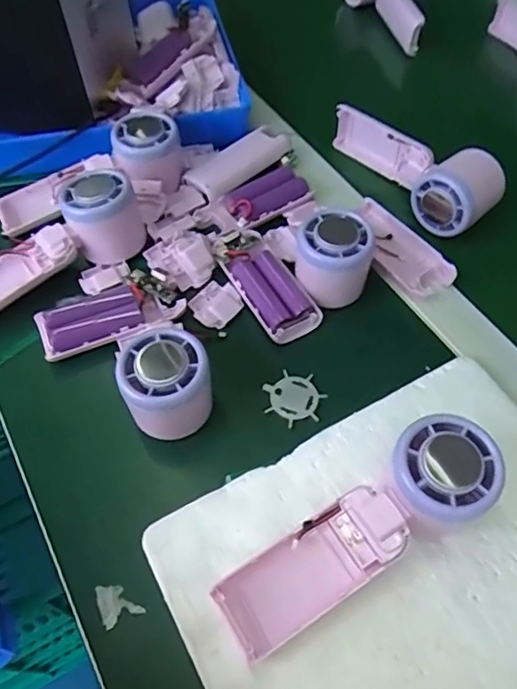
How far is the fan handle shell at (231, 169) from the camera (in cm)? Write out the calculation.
Edge pixels: (197, 189), (285, 134)
Real span ≈ 9.4 cm
Span in pixels = √((285 - 197)² + (189 - 134)²) = 104 px
Focal length ≈ 550 px
Distance = focal length · real span / span in pixels = 550 · 9.4 / 104 = 49.7 cm
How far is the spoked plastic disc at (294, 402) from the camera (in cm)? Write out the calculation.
Edge pixels: (268, 396), (327, 396)
Real span ≈ 4.0 cm
Span in pixels = 327 - 268 = 59 px
Distance = focal length · real span / span in pixels = 550 · 4.0 / 59 = 37.3 cm
